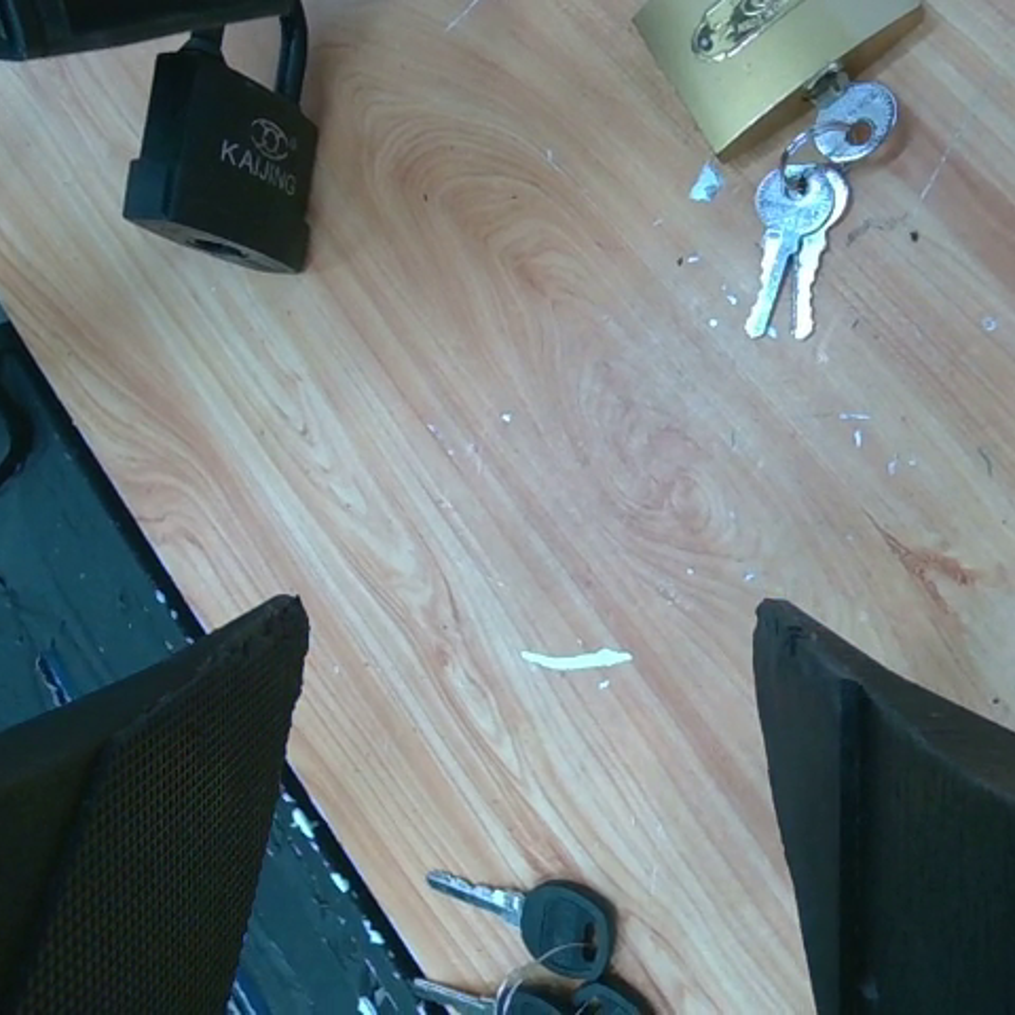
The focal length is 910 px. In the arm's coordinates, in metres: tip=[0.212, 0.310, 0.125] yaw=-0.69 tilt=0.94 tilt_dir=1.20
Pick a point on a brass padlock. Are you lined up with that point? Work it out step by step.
Brass padlock: pixel (741, 51)
Spot straight below the gripper: (702, 577)
Gap right in the image ~ 0.015 m
Gap up in the image ~ 0.129 m
Image right, in the arm's axes = (cos(yaw), sin(yaw)) = (cos(-0.69), sin(-0.69)) = (0.771, -0.637)
Image up, in the arm's axes = (-sin(yaw), cos(yaw)) = (0.637, 0.771)
Move = gap right * image right + gap up * image up = 0.015 * (0.771, -0.637) + 0.129 * (0.637, 0.771) = (0.094, 0.090) m
Goal = tip + move = (0.212, 0.310) + (0.094, 0.090) = (0.306, 0.400) m
Length of the move = sqrt(0.094**2 + 0.090**2) = 0.130 m
Lined up (within 0.02 m)? 0.130 >= 0.02, so no
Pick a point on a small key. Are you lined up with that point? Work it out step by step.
Small key: pixel (565, 920)
Spot straight below the gripper: (702, 577)
Gap right in the image ~ -0.040 m
Gap up in the image ~ -0.101 m
Image right, in the arm's axes = (cos(yaw), sin(yaw)) = (cos(-0.69), sin(-0.69)) = (0.771, -0.637)
Image up, in the arm's axes = (-sin(yaw), cos(yaw)) = (0.637, 0.771)
Move = gap right * image right + gap up * image up = -0.040 * (0.771, -0.637) + (-0.101) * (0.637, 0.771) = (-0.095, -0.052) m
Goal = tip + move = (0.212, 0.310) + (-0.095, -0.052) = (0.117, 0.258) m
Length of the move = sqrt((-0.095)**2 + (-0.052)**2) = 0.108 m
Lined up (within 0.02 m)? 0.108 >= 0.02, so no
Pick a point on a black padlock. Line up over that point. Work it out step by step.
Black padlock: pixel (229, 146)
Spot straight below the gripper: (702, 577)
Gap right in the image ~ -0.125 m
Gap up in the image ~ 0.120 m
Image right, in the arm's axes = (cos(yaw), sin(yaw)) = (cos(-0.69), sin(-0.69)) = (0.771, -0.637)
Image up, in the arm's axes = (-sin(yaw), cos(yaw)) = (0.637, 0.771)
Move = gap right * image right + gap up * image up = -0.125 * (0.771, -0.637) + 0.120 * (0.637, 0.771) = (-0.020, 0.172) m
Goal = tip + move = (0.212, 0.310) + (-0.020, 0.172) = (0.192, 0.482) m
Length of the move = sqrt((-0.020)**2 + 0.172**2) = 0.173 m
Lined up before the move (within 0.02 m)? 0.173 >= 0.02, so no
